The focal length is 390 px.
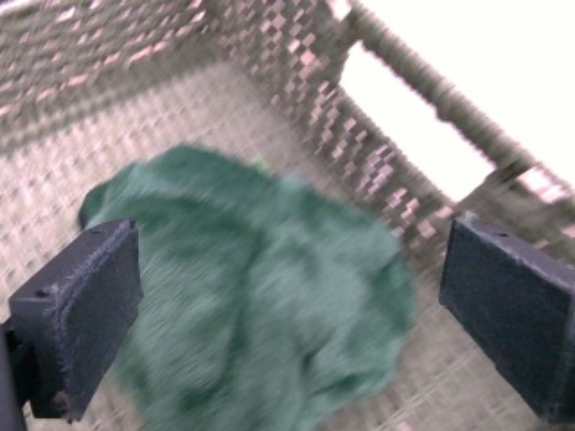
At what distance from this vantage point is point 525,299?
75 millimetres

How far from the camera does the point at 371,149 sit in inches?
8.21

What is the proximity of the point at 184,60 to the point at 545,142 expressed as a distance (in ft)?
0.869

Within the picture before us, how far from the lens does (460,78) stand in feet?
1.018

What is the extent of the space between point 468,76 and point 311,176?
0.529ft

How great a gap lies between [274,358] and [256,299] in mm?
26

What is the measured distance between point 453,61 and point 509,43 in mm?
54

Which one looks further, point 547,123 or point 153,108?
point 547,123

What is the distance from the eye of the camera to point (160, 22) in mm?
258

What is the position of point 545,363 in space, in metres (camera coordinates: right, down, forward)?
(0.045, 0.026, 0.071)

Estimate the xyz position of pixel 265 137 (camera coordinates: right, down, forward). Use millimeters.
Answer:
(-16, -52, 260)

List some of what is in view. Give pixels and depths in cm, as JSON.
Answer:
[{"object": "crumpled green cloth", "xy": [254, 297], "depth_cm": 17.0}, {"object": "woven basket", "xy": [54, 99], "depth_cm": 26.0}]

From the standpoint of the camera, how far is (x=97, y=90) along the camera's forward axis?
26.6cm

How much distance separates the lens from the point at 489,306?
0.084 metres

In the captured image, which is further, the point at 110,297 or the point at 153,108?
the point at 153,108

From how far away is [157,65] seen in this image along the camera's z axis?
0.277 m

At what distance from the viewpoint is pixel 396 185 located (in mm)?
206

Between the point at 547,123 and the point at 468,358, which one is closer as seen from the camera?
the point at 468,358
